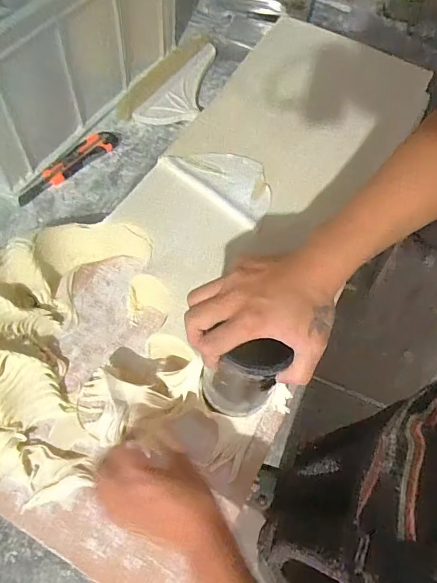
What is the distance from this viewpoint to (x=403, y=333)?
1.528 m

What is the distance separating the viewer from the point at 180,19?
97.6cm

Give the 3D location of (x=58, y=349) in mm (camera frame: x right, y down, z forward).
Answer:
(-207, 75, 534)

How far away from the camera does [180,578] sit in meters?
0.425

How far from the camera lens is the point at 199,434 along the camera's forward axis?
497 millimetres

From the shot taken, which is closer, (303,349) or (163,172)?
(303,349)

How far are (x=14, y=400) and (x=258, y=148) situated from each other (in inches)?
19.28

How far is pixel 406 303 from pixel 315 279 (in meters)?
1.372

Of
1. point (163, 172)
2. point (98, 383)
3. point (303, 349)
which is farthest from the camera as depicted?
point (163, 172)

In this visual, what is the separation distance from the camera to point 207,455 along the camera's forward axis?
485mm

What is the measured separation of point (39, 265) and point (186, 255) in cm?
20.0

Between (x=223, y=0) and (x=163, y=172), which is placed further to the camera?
(x=223, y=0)

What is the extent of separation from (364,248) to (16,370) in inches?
16.27

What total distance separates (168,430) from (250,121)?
1.601 feet

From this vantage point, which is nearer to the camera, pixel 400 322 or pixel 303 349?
pixel 303 349

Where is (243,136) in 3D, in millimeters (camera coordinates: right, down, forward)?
(39, -245, 652)

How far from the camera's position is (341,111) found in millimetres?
705

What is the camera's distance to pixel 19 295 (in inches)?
21.93

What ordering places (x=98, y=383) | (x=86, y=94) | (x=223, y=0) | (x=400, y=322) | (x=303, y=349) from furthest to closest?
(x=400, y=322), (x=223, y=0), (x=86, y=94), (x=98, y=383), (x=303, y=349)

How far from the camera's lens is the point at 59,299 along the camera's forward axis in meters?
0.561

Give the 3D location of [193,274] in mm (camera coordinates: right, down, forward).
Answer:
(-32, -22, 534)

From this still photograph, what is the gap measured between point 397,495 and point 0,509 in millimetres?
410

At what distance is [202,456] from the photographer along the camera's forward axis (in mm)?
484
